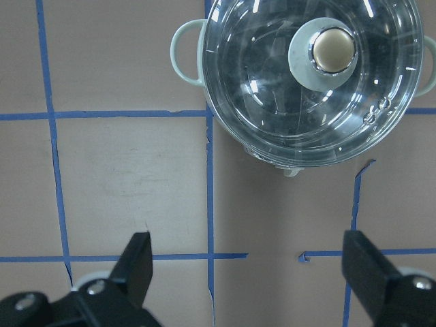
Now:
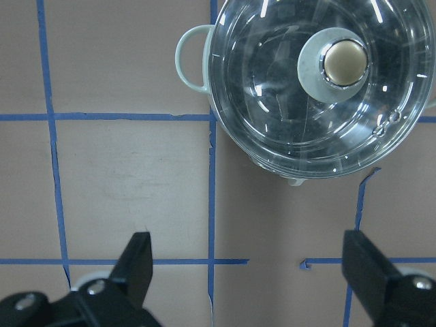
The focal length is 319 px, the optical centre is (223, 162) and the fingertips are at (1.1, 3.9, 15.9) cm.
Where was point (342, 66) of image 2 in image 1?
[331, 54]
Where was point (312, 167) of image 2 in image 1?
[307, 156]
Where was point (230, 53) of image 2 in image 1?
[224, 46]
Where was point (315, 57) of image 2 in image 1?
[305, 46]
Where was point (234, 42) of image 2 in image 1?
[229, 36]
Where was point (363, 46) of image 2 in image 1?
[351, 34]
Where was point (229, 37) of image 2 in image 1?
[222, 30]
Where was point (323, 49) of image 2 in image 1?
[311, 38]
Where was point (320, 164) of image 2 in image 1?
[315, 153]
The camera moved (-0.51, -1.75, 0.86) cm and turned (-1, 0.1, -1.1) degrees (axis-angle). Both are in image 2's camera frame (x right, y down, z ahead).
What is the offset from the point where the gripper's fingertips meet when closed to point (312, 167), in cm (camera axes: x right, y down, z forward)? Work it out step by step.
Same point in image 1: (307, 156)
Lens distortion: small
With the camera's turn undone = (307, 156) rotated by (1, -0.1, 1.1) degrees = (307, 152)
Parallax in y = 152 - 167 = -15 px
Pixels from centre = 152 - 162 = -10 px
Depth = (focal length * move down - pixels from centre * move ahead) / parallax = (319 * (-1.75) - (-10) * 0.86) / (-15) = (-558.25 - (-8.6)) / (-15) = -549.65 / (-15) = 36.6 cm
Right of the camera = (x - centre x) * depth / focal length = (312 - 223) * 36.6 / 319 = 10.2 cm
Down from the camera = (y - centre y) * depth / focal length = (167 - 162) * 36.6 / 319 = 0.6 cm
Offset = (right, down, depth) - fingertips = (10.2, 0.6, 36.6) - (1.1, 3.9, 15.9) = (9.1, -3.3, 20.7) cm
Between the fingers? no
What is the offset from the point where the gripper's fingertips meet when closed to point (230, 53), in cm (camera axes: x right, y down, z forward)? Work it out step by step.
Same point in image 1: (224, 46)
Lens distortion: small, but there's too little parallax to triangulate reliably
Depth by eye: about 34.9 cm
Right of the camera = (x - centre x) * depth / focal length = (230 - 223) * 34.9 / 319 = 0.8 cm
Down from the camera = (y - centre y) * depth / focal length = (53 - 162) * 34.9 / 319 = -11.9 cm
Offset = (right, down, depth) - fingertips = (0.8, -11.9, 34.9) - (1.1, 3.9, 15.9) = (-0.3, -15.8, 19.0) cm
Between the fingers? no
